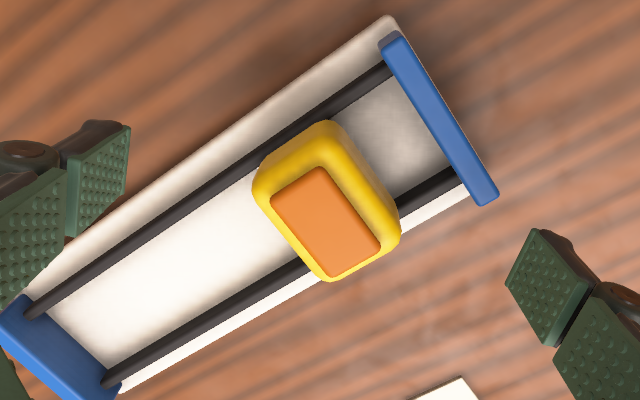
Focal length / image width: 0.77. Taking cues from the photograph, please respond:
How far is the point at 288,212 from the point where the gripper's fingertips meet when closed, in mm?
15

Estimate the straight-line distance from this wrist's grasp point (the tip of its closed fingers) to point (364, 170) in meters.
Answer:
0.02

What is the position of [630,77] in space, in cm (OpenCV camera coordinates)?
(12.9, -5.1, 20.5)

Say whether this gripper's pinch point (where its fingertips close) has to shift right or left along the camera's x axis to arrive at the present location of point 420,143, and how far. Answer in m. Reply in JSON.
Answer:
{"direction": "right", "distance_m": 0.040}

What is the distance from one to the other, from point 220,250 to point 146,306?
54 millimetres

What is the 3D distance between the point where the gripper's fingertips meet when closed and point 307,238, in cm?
1.5

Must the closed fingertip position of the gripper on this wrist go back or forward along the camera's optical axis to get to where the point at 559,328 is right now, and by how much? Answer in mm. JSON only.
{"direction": "back", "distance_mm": 23}

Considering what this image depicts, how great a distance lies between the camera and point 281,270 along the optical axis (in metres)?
0.23

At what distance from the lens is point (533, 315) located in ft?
0.52

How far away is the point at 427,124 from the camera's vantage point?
0.18m

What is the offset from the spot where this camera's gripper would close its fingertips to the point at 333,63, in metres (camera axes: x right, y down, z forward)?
(0.002, -0.058, 0.029)

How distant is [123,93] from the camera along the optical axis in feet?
0.72

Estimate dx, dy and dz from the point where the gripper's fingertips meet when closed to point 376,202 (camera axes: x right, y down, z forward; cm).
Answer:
(1.7, -0.2, 1.0)

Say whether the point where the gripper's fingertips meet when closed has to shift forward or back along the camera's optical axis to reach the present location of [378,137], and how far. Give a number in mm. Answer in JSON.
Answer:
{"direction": "forward", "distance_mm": 41}

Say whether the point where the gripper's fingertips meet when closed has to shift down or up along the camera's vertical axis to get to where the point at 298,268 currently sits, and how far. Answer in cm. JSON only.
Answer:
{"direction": "down", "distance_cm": 2.8}

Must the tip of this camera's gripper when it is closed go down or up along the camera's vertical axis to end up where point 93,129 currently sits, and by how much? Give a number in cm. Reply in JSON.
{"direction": "up", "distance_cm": 2.4}

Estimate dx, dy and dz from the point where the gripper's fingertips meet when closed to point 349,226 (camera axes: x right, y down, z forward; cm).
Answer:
(0.7, 0.6, 0.4)

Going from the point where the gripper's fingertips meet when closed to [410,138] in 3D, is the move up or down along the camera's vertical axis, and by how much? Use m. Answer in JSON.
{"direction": "up", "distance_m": 0.029}

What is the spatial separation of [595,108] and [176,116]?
0.18 metres

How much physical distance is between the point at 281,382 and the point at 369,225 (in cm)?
14.7
